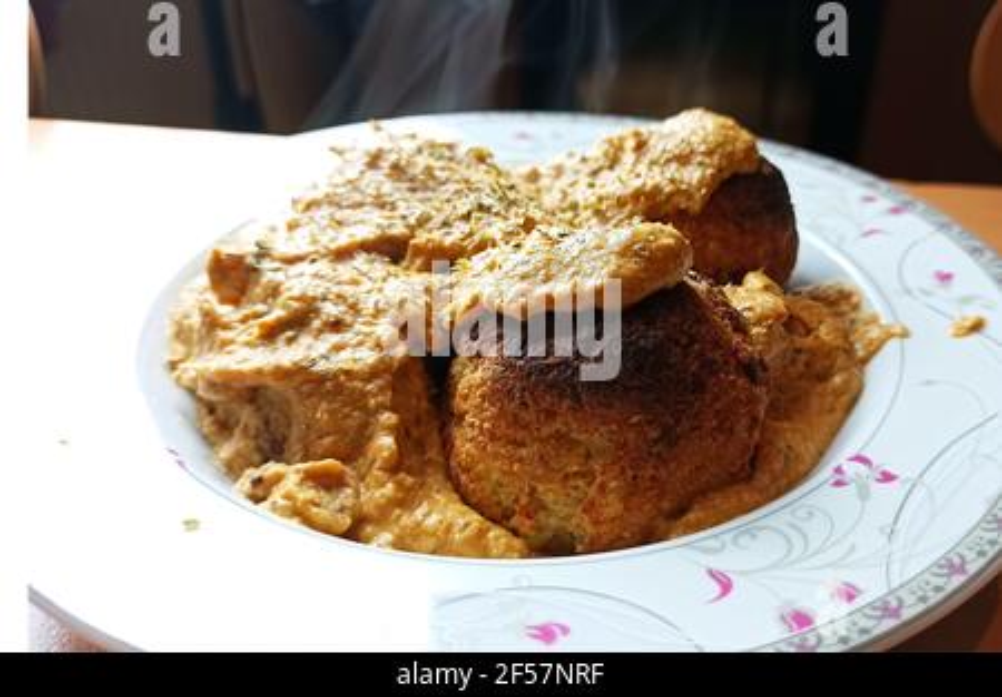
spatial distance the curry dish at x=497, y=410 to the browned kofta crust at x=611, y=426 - 1.1 in
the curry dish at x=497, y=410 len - 6.8 in
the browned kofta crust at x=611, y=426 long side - 2.9 in
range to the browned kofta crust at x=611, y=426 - 16.3 in
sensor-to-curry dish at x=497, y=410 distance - 16.7 in
